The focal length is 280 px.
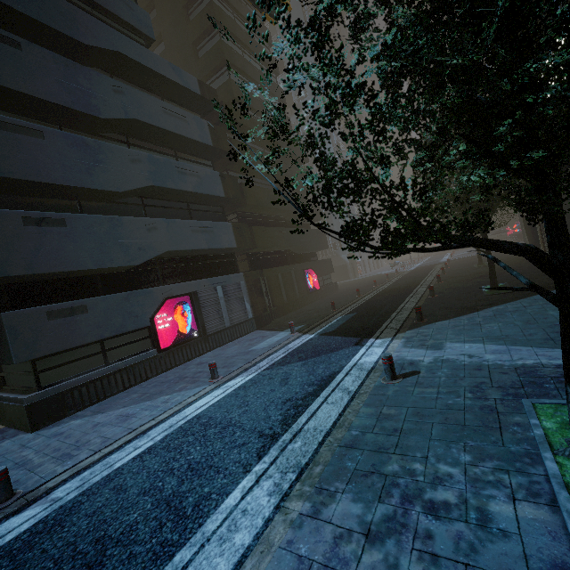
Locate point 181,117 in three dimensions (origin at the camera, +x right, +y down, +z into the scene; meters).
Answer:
(-5.43, -8.79, 14.92)

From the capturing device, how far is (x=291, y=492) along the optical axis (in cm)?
363

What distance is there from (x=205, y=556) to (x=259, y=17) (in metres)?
39.1

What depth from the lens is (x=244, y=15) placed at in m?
25.4

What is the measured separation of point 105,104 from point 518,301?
1744 centimetres

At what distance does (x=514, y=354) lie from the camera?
19.6 ft

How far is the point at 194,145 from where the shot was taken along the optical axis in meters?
16.0

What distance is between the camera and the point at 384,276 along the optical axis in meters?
34.6

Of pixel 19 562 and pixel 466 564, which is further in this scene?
pixel 19 562

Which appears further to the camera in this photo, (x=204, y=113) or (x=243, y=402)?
(x=204, y=113)

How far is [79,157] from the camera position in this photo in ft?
34.2

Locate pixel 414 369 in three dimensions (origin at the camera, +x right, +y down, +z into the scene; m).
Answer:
(2.91, 1.89, 6.40)

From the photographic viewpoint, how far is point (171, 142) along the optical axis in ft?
49.6

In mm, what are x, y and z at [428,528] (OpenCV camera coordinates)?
(1386, 2347, 2746)

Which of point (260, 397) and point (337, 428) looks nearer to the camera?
point (337, 428)

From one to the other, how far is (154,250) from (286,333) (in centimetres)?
701

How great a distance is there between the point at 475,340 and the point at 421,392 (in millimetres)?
3052

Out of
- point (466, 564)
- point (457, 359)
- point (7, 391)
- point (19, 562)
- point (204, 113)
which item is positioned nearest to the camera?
point (466, 564)

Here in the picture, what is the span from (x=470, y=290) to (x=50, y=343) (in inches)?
669

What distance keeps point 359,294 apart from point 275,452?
59.3 feet

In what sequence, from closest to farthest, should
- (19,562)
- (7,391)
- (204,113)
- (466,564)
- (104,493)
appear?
(466,564) < (19,562) < (104,493) < (7,391) < (204,113)

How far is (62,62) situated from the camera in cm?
1053

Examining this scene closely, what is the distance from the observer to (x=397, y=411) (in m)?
4.88
